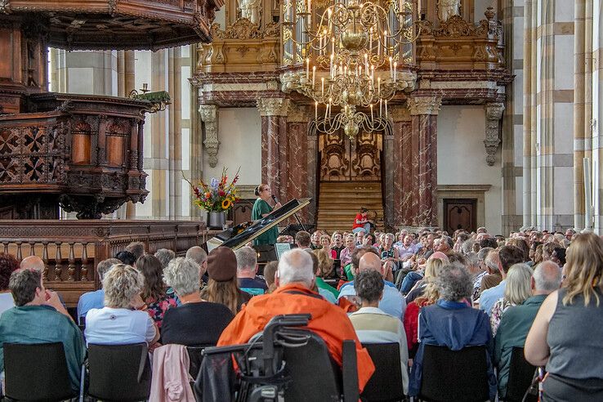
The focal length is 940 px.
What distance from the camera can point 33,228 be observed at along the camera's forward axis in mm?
9164

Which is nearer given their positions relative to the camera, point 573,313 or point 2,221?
point 573,313

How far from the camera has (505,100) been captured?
92.8ft

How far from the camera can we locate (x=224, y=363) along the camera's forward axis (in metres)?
4.21

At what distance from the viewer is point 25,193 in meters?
10.5

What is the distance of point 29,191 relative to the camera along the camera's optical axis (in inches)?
404

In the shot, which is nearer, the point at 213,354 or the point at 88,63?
the point at 213,354

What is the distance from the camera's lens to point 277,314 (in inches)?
171

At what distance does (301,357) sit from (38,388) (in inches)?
89.7

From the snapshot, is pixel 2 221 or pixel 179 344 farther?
pixel 2 221

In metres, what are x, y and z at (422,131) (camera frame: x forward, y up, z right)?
(26.86, 1.98, 3.48)

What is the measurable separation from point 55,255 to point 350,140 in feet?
67.5

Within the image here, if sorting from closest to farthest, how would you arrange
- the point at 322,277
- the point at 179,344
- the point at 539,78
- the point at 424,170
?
the point at 179,344 < the point at 322,277 < the point at 539,78 < the point at 424,170

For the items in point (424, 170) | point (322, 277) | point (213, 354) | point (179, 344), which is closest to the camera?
point (213, 354)

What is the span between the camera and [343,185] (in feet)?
96.7

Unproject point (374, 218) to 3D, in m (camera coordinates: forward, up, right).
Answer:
(28.17, -0.53, 2.20)

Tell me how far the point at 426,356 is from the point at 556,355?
1.56m

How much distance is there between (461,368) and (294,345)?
212 centimetres

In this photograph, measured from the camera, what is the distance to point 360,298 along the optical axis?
6.01 m

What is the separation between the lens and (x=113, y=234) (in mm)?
9516

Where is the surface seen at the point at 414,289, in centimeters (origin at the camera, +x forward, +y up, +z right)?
(801, -76, 97)

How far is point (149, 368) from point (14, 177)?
203 inches

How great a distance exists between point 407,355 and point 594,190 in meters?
11.3
